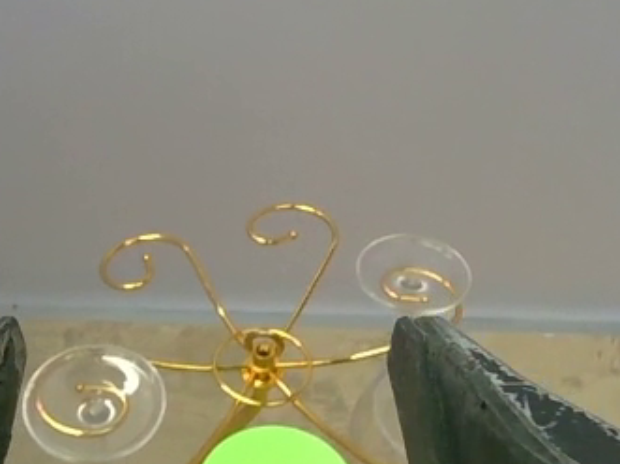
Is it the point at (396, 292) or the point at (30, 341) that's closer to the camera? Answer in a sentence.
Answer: The point at (396, 292) and the point at (30, 341) differ in depth, and the closer of them is the point at (396, 292).
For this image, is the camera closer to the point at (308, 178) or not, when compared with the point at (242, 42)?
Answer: nope
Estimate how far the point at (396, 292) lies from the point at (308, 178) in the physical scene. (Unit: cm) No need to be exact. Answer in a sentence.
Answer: Measured in 3D, the distance from the point at (308, 178) to the point at (396, 292) is 34 cm.
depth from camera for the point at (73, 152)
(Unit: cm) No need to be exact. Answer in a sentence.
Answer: The photo places the point at (73, 152) at a depth of 77 cm.
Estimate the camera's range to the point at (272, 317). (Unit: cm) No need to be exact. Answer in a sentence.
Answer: The distance between the lens and the point at (272, 317) is 93 cm.
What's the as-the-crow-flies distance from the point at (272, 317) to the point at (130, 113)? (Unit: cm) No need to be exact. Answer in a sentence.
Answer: The point at (130, 113) lies at a distance from the point at (272, 317) of about 30 cm.
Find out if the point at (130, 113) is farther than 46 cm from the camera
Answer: yep
